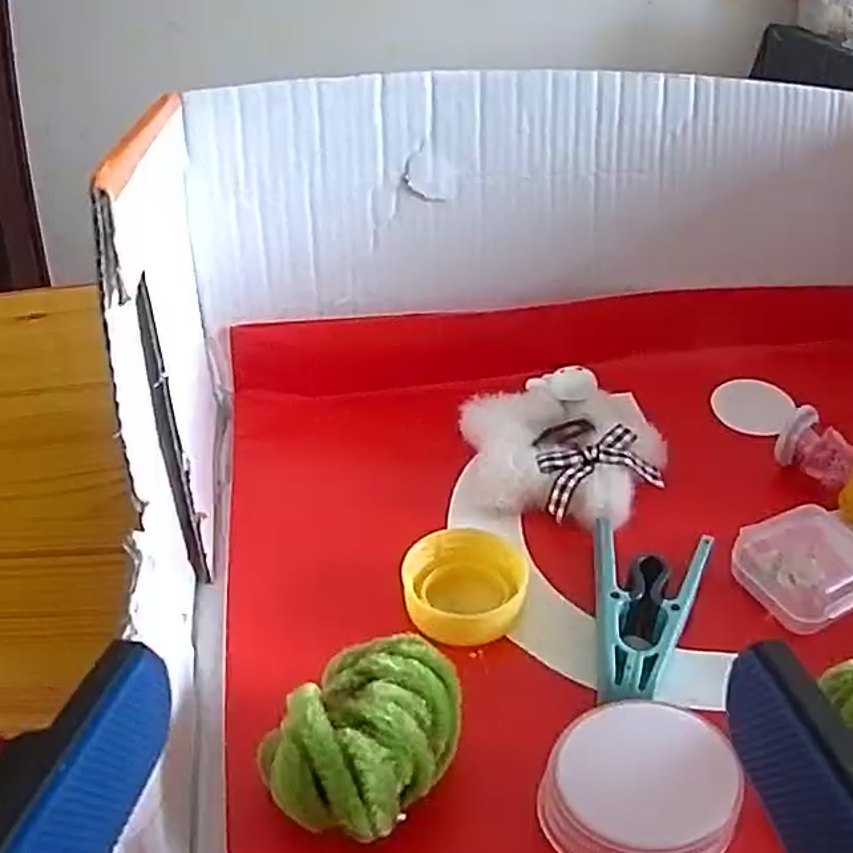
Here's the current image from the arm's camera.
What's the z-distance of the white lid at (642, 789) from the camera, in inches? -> 5.4 in
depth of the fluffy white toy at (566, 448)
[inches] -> 9.2 in
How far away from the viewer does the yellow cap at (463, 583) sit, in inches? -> 8.0 in
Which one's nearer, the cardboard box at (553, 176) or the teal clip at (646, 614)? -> the teal clip
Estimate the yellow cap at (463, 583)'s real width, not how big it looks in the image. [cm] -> 3.1 cm
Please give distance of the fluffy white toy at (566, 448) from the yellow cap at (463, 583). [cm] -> 5.5 cm
